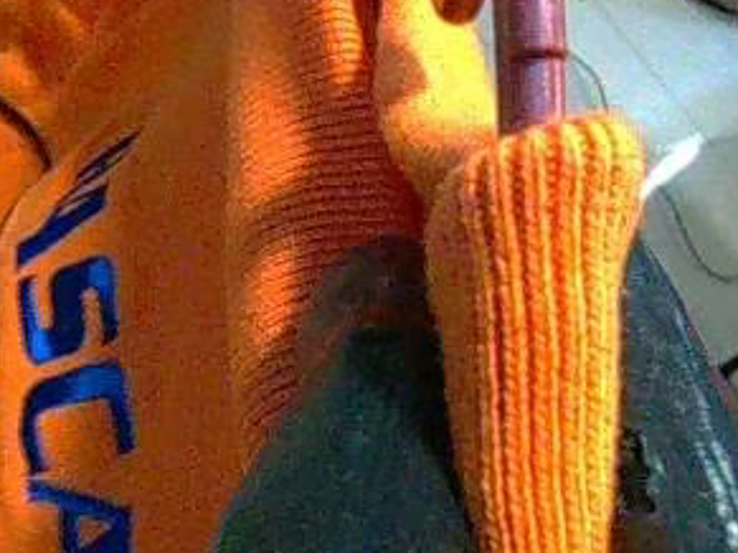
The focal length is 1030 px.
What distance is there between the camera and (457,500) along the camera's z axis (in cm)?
6.0

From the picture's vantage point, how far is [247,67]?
118 millimetres

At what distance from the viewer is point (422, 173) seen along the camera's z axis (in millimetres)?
92

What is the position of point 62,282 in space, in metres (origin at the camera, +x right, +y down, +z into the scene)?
(-0.061, 0.001, 0.205)

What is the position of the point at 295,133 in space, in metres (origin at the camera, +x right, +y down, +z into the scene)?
(-0.008, -0.015, 0.109)

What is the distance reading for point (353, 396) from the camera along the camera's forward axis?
0.065 meters

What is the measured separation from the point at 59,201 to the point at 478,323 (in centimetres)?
18.3

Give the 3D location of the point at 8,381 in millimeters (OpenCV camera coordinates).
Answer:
(-69, 20, 198)

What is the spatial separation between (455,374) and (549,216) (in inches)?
0.43

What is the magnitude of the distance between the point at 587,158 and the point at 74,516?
0.462 ft

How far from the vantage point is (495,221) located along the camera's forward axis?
0.195 ft

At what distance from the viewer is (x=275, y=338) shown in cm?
9.7

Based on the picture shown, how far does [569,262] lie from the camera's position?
0.059 meters

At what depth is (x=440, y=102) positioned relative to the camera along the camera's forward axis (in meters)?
0.094

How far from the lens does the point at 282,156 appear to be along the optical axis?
108 millimetres

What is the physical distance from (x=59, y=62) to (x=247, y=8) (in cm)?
17.0
